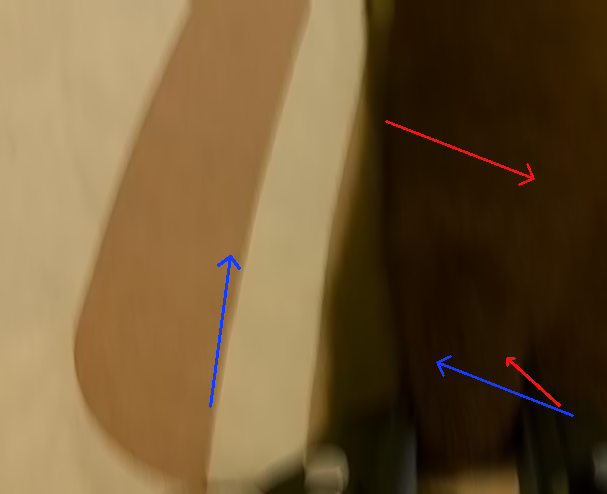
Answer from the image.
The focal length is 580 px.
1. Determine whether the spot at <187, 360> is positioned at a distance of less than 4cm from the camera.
No.
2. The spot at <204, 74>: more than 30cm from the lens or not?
No.
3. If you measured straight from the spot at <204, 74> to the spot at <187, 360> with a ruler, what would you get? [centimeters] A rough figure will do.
About 6cm.
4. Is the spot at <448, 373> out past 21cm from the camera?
No.
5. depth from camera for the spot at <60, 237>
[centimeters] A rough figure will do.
About 9cm.
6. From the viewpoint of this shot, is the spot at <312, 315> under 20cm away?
Yes.
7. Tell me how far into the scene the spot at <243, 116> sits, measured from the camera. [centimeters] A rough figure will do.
About 12cm.
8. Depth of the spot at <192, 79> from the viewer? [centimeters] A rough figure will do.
About 11cm.
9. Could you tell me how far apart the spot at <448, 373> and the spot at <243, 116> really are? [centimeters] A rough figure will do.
About 6cm.
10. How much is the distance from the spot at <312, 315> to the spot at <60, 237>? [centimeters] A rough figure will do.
About 5cm.
